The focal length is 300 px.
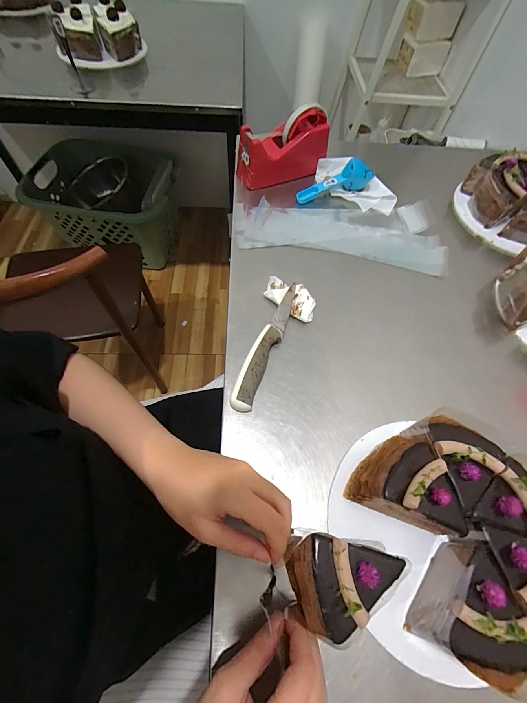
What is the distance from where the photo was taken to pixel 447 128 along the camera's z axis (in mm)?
962

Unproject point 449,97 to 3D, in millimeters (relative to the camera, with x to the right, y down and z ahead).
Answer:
(576, -786, 934)

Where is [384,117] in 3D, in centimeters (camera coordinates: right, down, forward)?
(44.5, -86.3, 111.1)

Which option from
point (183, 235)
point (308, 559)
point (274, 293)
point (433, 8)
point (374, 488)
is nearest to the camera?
point (308, 559)

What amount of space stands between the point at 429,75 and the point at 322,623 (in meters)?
1.441

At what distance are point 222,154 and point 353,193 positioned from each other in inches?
32.20

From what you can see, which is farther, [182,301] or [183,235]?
[183,235]

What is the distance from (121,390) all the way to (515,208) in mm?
651

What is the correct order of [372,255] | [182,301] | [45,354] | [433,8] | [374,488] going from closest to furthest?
[374,488] → [45,354] → [372,255] → [433,8] → [182,301]

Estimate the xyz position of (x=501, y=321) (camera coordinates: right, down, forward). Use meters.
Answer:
(0.345, -0.043, 0.436)

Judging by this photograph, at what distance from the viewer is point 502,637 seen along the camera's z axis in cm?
21.6

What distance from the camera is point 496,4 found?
0.766 meters

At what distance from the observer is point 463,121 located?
0.936 meters

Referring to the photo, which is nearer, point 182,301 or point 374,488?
point 374,488

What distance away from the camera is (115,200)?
1288 mm

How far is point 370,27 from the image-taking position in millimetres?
1004

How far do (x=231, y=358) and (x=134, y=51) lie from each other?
0.938m

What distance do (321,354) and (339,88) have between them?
133.5 centimetres

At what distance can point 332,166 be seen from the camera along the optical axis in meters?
0.560

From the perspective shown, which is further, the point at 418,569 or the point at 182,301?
the point at 182,301

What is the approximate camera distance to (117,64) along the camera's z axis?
0.722 metres

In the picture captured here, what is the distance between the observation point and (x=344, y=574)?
226 mm

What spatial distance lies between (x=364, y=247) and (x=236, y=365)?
0.292 metres
